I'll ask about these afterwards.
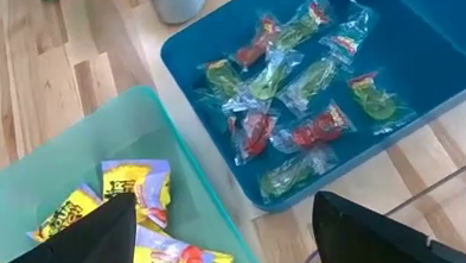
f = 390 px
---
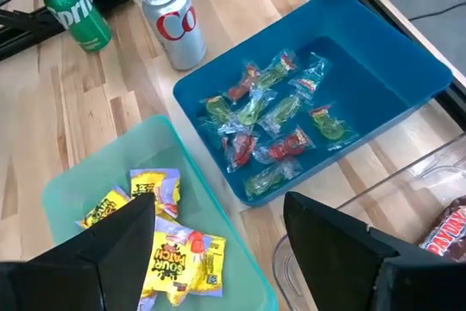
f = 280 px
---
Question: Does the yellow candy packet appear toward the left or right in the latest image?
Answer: left

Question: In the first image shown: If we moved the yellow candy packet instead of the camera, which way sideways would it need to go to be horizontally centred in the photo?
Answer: right

